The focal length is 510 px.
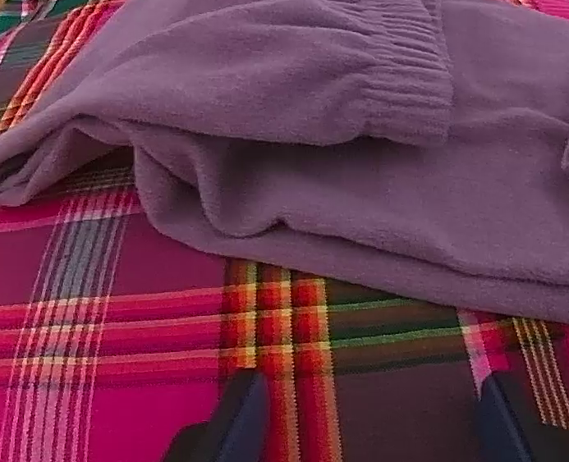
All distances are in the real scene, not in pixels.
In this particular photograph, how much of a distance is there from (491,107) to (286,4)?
88 mm

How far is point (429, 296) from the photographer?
13.9 centimetres

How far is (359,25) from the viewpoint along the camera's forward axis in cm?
17.3

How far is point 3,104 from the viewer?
0.850 ft

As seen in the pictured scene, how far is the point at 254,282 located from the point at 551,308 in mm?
89

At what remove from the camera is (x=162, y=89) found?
15.7 centimetres

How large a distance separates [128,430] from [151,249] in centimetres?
6.3

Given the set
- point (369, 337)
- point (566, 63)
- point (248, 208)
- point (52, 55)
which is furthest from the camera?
point (52, 55)

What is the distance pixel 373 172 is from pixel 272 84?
4.5 cm

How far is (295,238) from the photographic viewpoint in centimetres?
15.8

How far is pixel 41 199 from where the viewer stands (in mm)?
196

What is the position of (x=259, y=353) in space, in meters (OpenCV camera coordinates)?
(-0.007, 0.034, 0.137)

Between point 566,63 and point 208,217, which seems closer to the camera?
point 208,217

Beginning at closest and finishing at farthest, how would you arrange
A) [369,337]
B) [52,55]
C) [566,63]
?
[369,337] → [566,63] → [52,55]

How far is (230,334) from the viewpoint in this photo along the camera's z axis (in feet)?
0.467

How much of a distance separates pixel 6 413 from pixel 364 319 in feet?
0.379

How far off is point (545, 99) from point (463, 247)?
8.7 cm

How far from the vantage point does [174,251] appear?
16.6 cm

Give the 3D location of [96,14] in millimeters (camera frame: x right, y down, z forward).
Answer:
(-140, -153, 321)

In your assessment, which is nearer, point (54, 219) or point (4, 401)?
point (4, 401)

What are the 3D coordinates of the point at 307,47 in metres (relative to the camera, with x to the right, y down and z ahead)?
(0.006, -0.062, 0.163)

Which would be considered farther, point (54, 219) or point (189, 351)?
point (54, 219)

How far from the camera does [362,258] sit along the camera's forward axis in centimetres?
14.9
